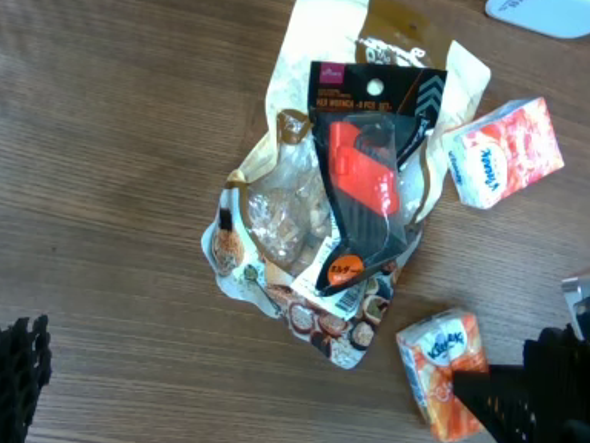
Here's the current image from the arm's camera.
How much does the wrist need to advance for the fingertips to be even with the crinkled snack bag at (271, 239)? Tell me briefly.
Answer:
7 inches forward.
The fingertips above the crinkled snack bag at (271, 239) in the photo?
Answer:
No.
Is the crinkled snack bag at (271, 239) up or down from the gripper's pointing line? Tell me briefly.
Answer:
The gripper should go down.
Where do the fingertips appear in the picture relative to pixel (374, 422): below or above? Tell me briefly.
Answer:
In the picture, the fingertips are above pixel (374, 422).
